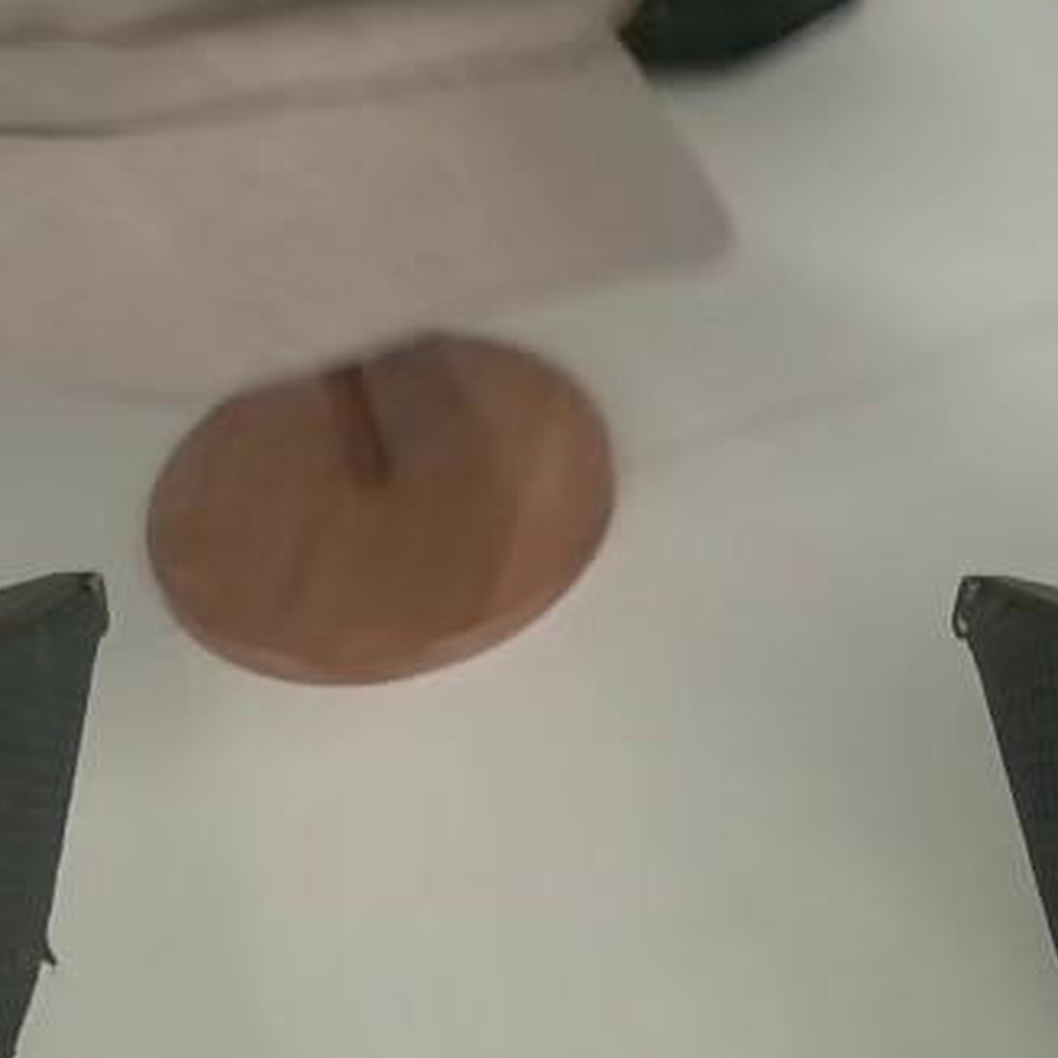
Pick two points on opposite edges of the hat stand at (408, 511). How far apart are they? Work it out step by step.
Actual span ≈ 13.8 cm
Edge pixels: (163, 585), (609, 451)
Span in pixels = √((609 − 163)² + (585 − 451)²) = 466 px
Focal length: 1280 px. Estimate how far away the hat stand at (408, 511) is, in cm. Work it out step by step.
Distance from the camera = focal length × actual span / span in pixels = 1280 × 13.8 / 466 = 37.9 cm
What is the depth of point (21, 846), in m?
0.082
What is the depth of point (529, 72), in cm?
26.2
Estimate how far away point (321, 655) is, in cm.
34.8
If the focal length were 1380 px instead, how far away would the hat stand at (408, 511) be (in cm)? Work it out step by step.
Distance from the camera = focal length × actual span / span in pixels = 1380 × 13.8 / 466 = 40.9 cm
